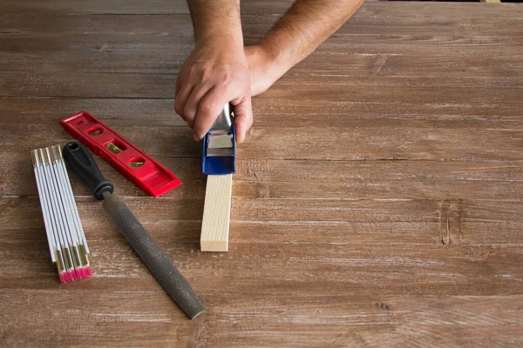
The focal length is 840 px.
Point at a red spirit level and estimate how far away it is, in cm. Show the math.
Pixel: (120, 154)
Edge pixels: (65, 117), (172, 189)
Size in the image = √((172 − 65)² + (189 − 117)²) = 129 px
Actual size ≈ 20.3 cm
Distance = focal length × actual size ÷ size in the image = 840 × 20.3 ÷ 129 = 132.2 cm
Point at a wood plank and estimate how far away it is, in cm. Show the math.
Pixel: (216, 213)
Edge pixels: (213, 250), (220, 175)
Size in the image = √((220 − 213)² + (250 − 175)²) = 75 px
Actual size ≈ 11.2 cm
Distance = focal length × actual size ÷ size in the image = 840 × 11.2 ÷ 75 = 125.4 cm
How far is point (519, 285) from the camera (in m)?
1.162
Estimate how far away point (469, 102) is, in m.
1.488
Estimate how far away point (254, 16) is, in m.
1.767
